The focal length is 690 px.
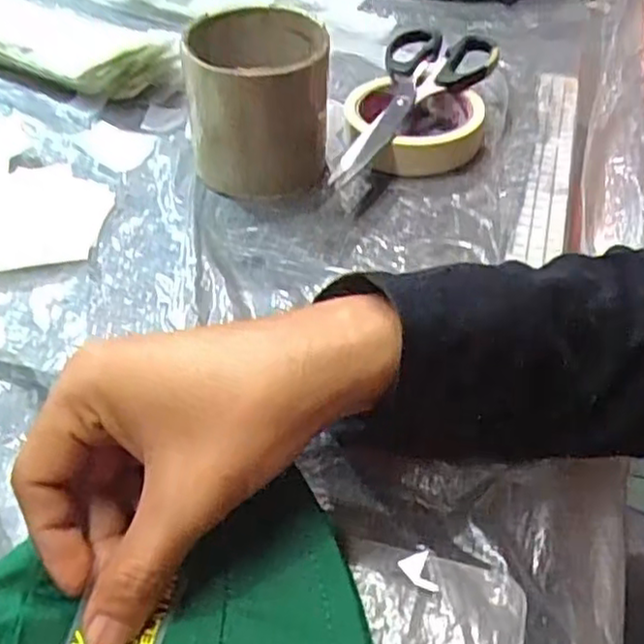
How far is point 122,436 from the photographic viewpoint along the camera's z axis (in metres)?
0.244

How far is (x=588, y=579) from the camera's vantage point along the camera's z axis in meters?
0.284

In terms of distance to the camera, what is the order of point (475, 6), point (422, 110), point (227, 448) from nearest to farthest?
1. point (227, 448)
2. point (422, 110)
3. point (475, 6)

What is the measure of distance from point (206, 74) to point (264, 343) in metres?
0.223

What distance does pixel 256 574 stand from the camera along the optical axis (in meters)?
0.254

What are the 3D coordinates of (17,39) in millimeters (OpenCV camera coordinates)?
(-272, -253, 628)

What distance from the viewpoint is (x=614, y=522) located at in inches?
11.98

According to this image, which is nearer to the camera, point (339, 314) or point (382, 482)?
point (339, 314)

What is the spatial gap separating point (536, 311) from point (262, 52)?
0.281 metres

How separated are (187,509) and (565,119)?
41.6 cm

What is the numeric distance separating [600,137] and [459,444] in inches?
11.32

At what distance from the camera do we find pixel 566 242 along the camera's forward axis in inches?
16.85

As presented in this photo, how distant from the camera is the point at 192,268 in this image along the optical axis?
1.307 ft

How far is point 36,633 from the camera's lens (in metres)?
0.245

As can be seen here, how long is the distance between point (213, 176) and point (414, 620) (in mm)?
301

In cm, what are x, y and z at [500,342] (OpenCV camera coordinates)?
(7.3, 0.8, 28.2)

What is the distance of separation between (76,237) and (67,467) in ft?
0.693

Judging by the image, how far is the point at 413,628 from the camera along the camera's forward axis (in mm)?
254

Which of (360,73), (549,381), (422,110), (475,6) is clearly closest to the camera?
(549,381)

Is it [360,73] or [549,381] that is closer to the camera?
[549,381]

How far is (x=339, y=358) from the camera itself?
24.0 centimetres

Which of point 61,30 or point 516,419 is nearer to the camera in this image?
point 516,419

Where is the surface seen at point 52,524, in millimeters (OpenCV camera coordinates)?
(-96, 72, 246)
